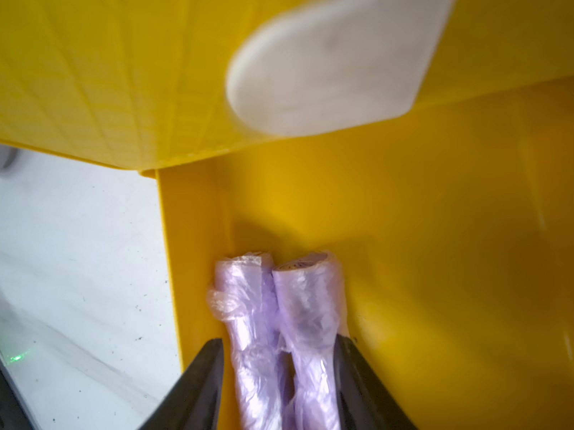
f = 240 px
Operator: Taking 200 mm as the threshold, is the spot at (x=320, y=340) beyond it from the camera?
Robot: No
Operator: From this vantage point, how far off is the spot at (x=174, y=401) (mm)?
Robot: Approximately 63 mm
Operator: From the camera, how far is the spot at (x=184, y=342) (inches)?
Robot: Approximately 4.6 in
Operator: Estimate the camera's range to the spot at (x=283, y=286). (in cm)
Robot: Approximately 12.4 cm
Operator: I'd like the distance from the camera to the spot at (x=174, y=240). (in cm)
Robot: Approximately 12.2 cm
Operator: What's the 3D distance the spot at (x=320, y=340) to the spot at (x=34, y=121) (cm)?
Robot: Approximately 12.8 cm
